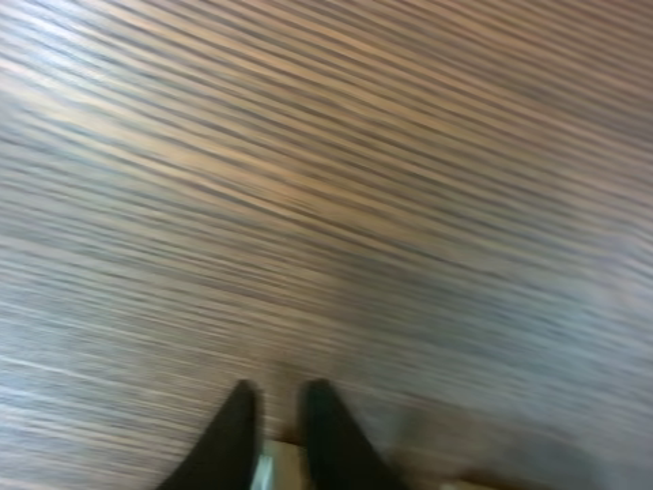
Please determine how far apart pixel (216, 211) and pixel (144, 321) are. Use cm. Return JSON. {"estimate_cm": 3.5}
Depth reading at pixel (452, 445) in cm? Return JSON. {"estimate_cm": 13.1}
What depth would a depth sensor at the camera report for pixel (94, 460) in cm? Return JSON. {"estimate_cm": 11.6}
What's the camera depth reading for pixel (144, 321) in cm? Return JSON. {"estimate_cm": 11.1}
